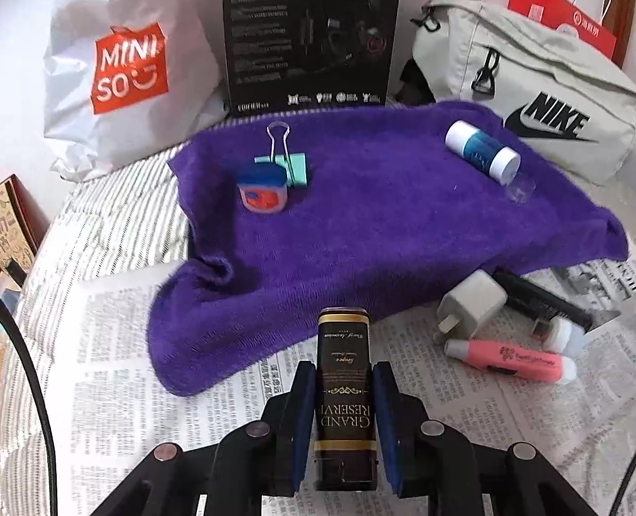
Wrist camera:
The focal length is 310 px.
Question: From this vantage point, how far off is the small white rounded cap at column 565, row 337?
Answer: About 12.9 centimetres

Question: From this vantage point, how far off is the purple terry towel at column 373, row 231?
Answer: About 20.8 centimetres

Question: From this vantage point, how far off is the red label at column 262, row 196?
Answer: About 21.1 centimetres

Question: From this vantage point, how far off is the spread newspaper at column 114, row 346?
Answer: About 15.3 centimetres

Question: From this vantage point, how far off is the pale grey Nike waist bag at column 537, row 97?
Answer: About 27.0 centimetres

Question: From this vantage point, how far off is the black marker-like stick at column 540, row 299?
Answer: About 15.1 centimetres

